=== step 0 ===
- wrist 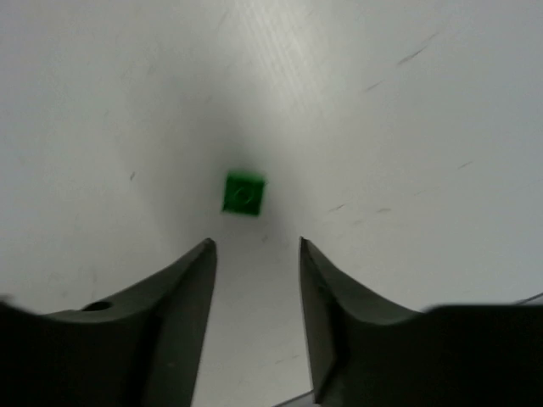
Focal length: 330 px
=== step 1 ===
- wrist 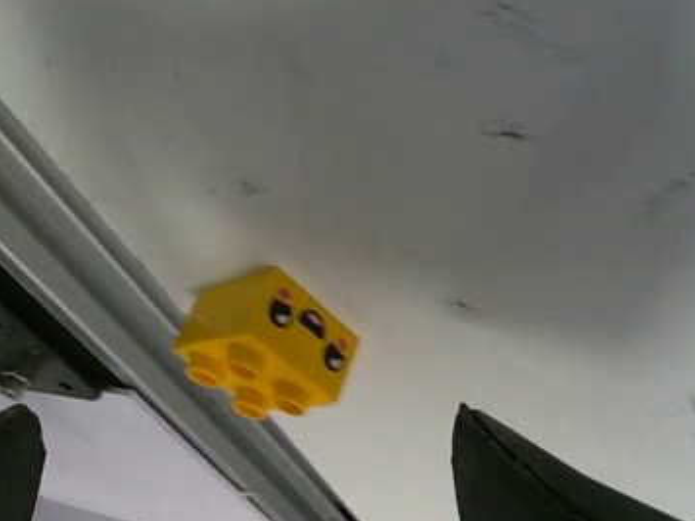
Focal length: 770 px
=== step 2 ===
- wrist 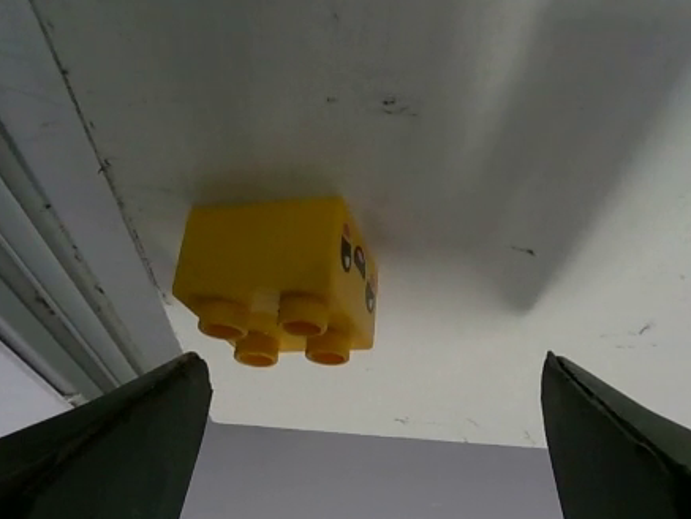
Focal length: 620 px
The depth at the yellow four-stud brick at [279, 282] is 11.3 cm.
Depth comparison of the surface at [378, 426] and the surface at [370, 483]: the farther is the surface at [370, 483].
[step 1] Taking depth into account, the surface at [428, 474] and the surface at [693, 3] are 18.5 cm apart.
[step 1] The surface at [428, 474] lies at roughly 25.4 cm from the camera.
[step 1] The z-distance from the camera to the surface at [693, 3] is 10.1 cm.
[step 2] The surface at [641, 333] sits 16.4 cm from the camera.
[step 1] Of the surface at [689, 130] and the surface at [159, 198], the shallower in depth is the surface at [689, 130].
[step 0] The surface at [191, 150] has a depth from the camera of 27.0 cm.
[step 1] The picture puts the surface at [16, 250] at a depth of 21.6 cm.
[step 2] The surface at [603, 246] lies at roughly 12.6 cm from the camera.
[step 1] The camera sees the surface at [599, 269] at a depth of 14.5 cm.
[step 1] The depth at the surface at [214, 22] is 12.8 cm.
